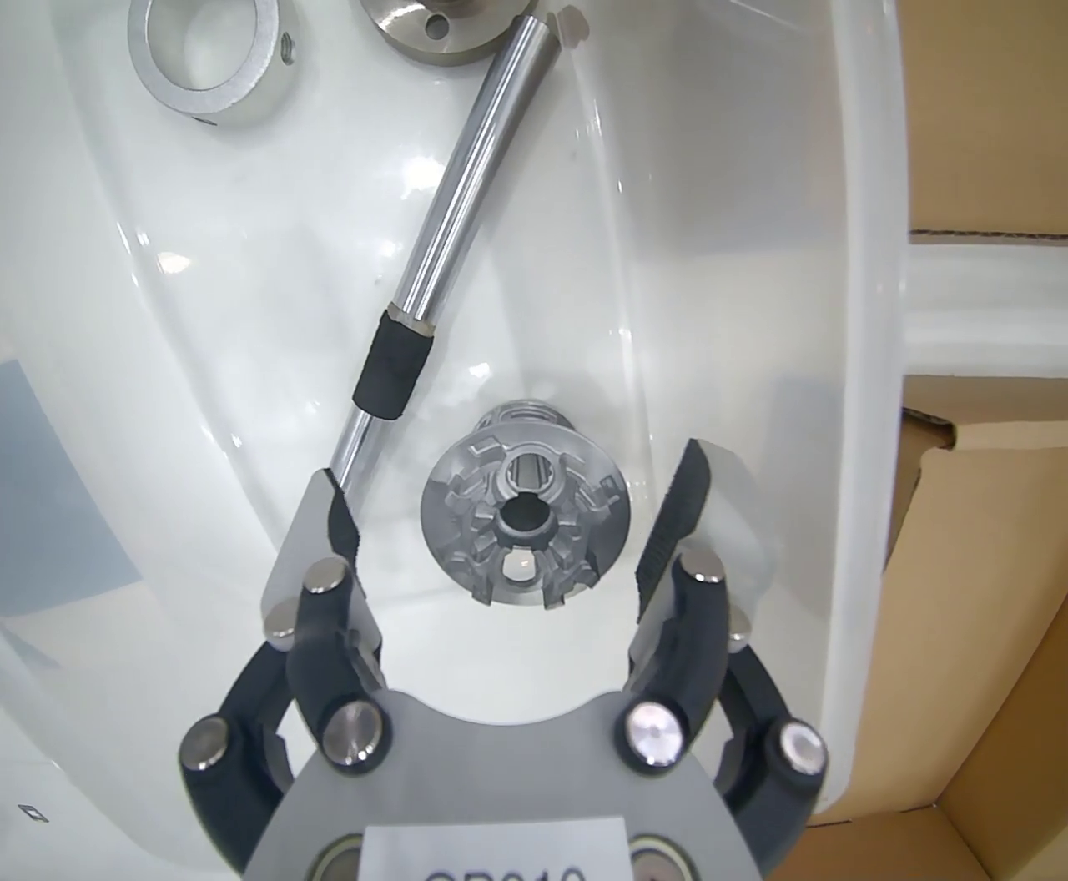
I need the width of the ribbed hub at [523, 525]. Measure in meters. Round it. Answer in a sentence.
A grasp on the ribbed hub at [523, 525] requires a jaw opening of about 0.06 m.
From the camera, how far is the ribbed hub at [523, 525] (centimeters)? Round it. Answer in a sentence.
The distance between the lens and the ribbed hub at [523, 525] is 11 cm.
